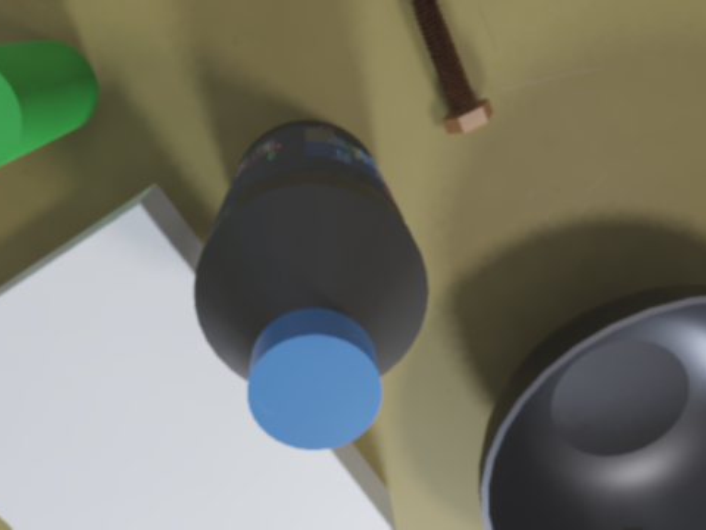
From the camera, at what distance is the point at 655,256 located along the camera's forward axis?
31.7cm

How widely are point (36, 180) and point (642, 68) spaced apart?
27.7 cm

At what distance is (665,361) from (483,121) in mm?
169

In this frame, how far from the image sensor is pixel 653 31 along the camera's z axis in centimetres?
27.6

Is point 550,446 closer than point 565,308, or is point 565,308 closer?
point 565,308

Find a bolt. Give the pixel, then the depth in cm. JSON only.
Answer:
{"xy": [450, 71], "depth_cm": 26.1}

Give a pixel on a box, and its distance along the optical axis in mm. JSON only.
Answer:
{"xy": [113, 401], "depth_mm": 286}

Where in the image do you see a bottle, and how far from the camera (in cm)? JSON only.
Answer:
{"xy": [314, 274], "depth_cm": 15.4}

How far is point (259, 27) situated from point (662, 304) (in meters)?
0.199

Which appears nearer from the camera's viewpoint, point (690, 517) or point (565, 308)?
point (565, 308)

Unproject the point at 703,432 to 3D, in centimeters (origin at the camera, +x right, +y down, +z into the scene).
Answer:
(18.9, 9.0, 35.0)

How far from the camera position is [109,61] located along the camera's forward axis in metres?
0.262

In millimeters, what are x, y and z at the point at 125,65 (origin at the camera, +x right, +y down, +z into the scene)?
(-98, -86, 263)

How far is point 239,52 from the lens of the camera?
0.265 metres

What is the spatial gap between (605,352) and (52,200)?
28.5 cm

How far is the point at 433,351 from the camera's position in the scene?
0.327 meters

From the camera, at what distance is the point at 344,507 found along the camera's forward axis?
31.9 centimetres

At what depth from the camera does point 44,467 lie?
0.297m

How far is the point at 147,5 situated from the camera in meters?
0.255
